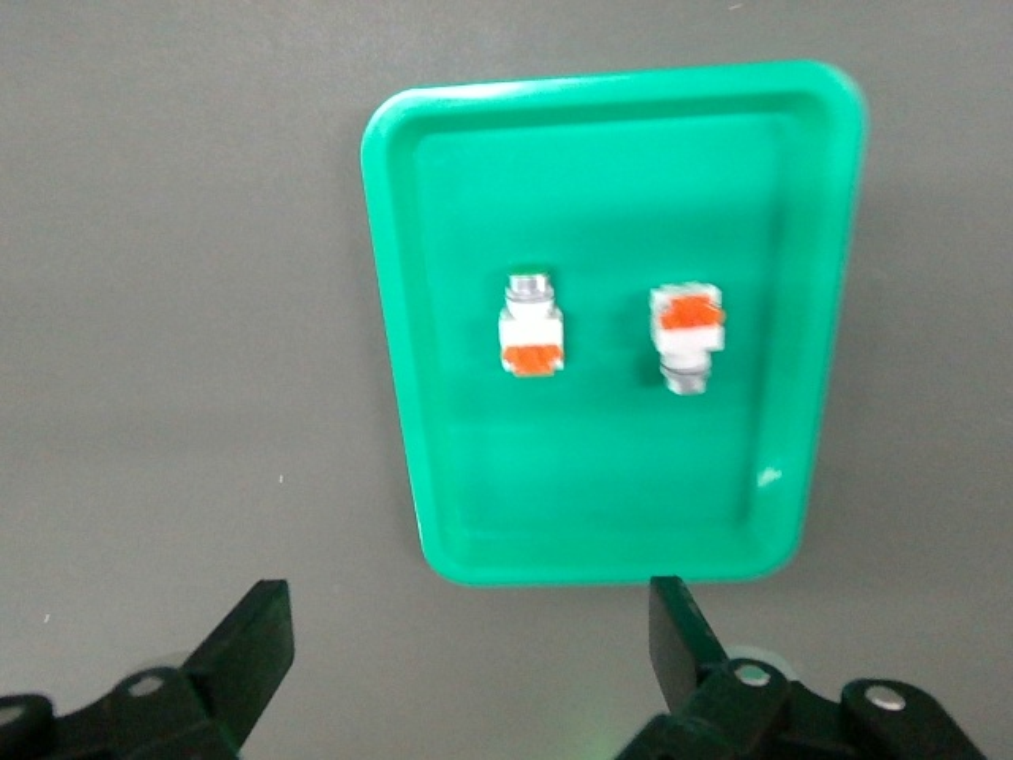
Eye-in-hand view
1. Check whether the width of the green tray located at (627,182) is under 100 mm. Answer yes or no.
no
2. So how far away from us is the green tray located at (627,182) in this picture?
13.9 in
